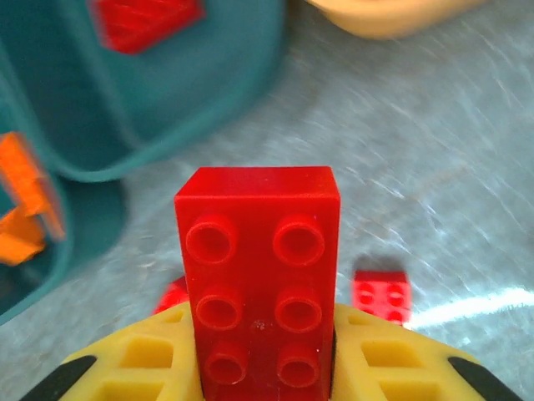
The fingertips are 12 centimetres off the table.
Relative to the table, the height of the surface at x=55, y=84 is 4 centimetres.
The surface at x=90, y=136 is 3 centimetres above the table.
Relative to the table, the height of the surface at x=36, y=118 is 6 centimetres.
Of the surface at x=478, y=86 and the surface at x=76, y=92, the surface at x=478, y=86 is lower.
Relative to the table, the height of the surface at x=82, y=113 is 3 centimetres.
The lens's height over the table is 21 centimetres.
